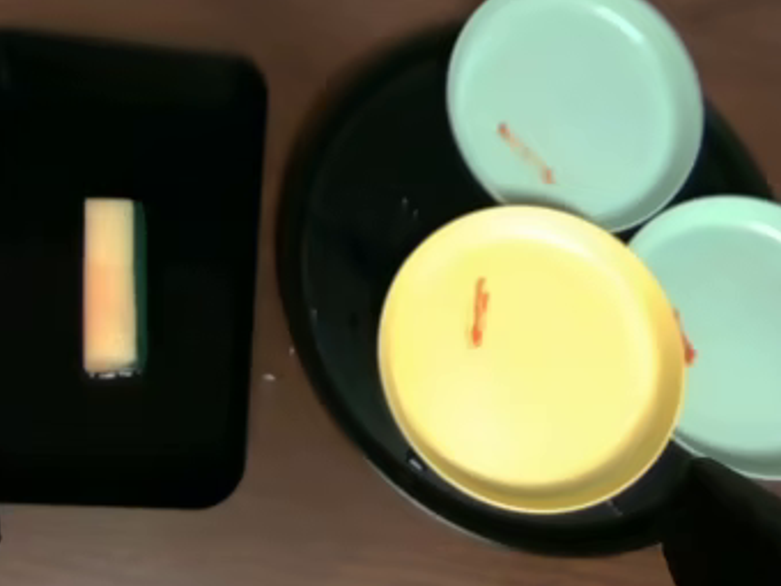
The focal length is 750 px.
Input: Range to the yellow plate?
Output: 46.8 cm.
Input: Quick check: width of the yellow plate?
Output: 18.1 cm.
